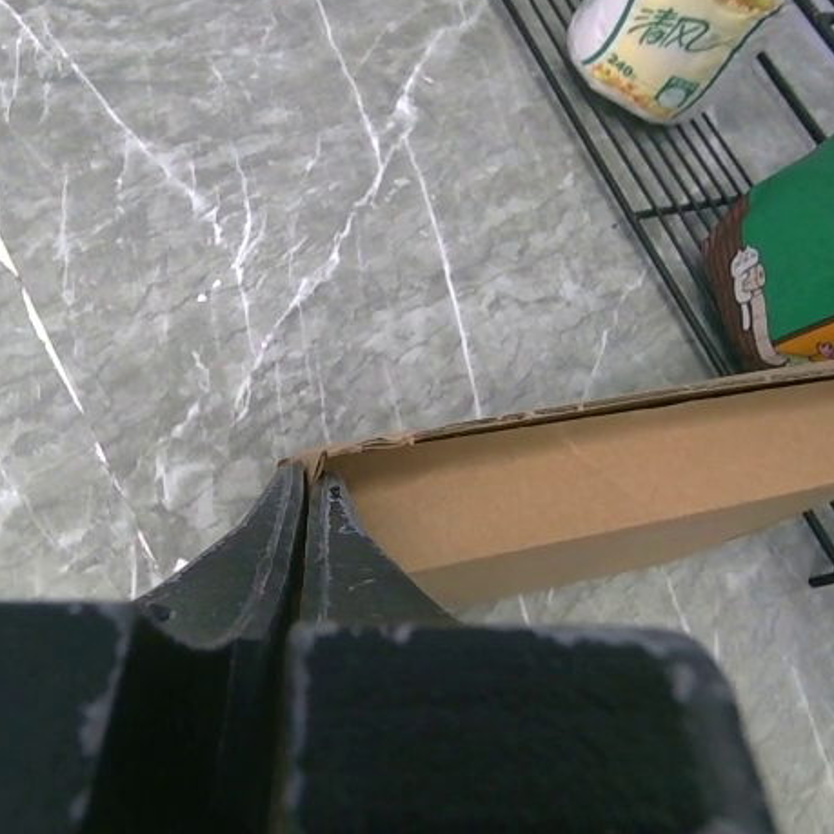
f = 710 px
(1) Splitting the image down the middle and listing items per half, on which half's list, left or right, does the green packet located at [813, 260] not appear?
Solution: left
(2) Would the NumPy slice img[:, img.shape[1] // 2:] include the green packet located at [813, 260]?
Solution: yes
